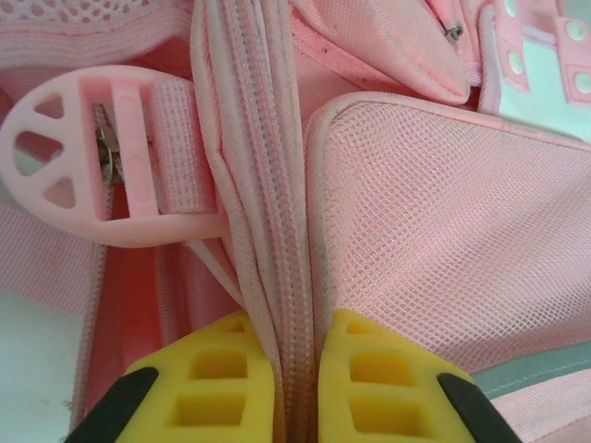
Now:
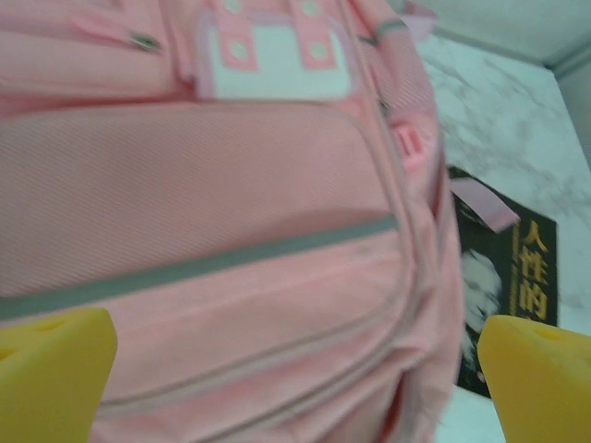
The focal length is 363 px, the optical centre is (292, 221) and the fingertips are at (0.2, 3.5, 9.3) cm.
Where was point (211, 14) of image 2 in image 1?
[494, 13]
